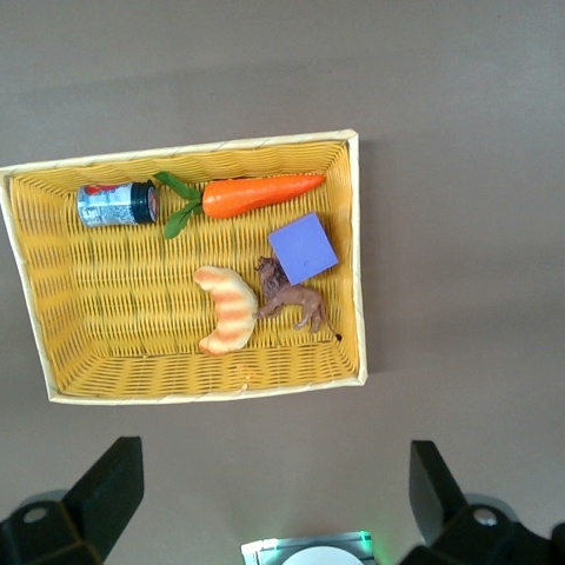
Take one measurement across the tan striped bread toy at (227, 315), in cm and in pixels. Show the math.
True size ≈ 10.3 cm
Edges: (223, 268), (230, 351)
Size in pixels = √((230 - 223)² + (351 - 268)²) = 83 px
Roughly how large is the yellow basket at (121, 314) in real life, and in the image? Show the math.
True size ≈ 38.5 cm
Edges: (25, 292), (359, 256)
Size in pixels = √((359 - 25)² + (292 - 256)²) = 336 px
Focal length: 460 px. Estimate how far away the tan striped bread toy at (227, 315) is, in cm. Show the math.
Distance from the camera = focal length · true size / size in pixels = 460 · 10.3 / 83 = 57.1 cm
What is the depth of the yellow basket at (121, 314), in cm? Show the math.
Distance from the camera = focal length · true size / size in pixels = 460 · 38.5 / 336 = 52.7 cm
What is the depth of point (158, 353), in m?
0.598
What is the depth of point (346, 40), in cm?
51.4
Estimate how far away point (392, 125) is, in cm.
53.5
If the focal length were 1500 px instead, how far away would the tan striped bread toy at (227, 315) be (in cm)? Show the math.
Distance from the camera = focal length · true size / size in pixels = 1500 · 10.3 / 83 = 186.1 cm
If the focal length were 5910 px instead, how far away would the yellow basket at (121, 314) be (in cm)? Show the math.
Distance from the camera = focal length · true size / size in pixels = 5910 · 38.5 / 336 = 677.2 cm
